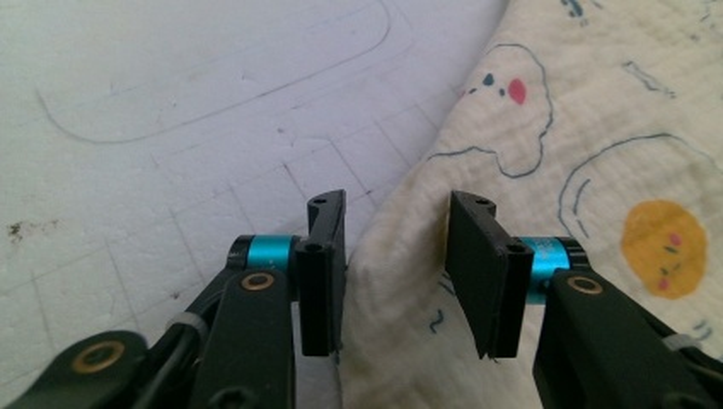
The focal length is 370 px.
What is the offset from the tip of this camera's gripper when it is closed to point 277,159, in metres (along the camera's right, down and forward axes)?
(-0.039, -0.023, 0.017)

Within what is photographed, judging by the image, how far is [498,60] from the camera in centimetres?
15.6

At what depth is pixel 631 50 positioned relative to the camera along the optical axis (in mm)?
179

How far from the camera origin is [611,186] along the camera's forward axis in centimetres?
13.8

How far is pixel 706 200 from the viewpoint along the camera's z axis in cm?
13.4

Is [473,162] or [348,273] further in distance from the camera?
[473,162]

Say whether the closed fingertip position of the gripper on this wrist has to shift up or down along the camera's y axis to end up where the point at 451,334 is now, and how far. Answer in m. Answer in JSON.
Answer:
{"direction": "down", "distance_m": 0.026}

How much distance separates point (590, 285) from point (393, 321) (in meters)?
0.044

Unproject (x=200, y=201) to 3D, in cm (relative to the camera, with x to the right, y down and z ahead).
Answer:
(-5.2, -0.1, 12.0)

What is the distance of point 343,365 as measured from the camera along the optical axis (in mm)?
88

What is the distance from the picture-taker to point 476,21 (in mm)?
178

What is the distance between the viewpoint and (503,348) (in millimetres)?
73

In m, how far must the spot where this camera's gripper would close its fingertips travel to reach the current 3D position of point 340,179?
0.028

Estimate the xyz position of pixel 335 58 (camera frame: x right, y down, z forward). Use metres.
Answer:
(-0.011, -0.061, 0.155)

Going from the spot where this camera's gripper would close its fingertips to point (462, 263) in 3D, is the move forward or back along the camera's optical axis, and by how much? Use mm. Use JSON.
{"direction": "back", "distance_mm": 23}

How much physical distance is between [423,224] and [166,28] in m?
0.135

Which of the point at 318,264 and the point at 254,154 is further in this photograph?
the point at 254,154

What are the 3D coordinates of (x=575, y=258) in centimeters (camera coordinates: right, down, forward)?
(4.5, 1.1, 7.8)

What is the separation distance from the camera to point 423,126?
145mm

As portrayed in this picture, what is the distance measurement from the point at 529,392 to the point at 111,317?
11.2 cm

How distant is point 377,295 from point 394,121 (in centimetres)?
7.6

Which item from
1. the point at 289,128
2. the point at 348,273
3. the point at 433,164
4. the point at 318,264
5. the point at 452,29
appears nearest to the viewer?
the point at 318,264

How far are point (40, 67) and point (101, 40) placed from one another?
0.023 metres

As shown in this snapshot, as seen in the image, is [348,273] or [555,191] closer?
[348,273]

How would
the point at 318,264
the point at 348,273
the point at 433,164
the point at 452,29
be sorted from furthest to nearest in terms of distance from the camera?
the point at 452,29
the point at 433,164
the point at 348,273
the point at 318,264

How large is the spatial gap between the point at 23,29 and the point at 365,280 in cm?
16.5

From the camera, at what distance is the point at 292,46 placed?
0.155m
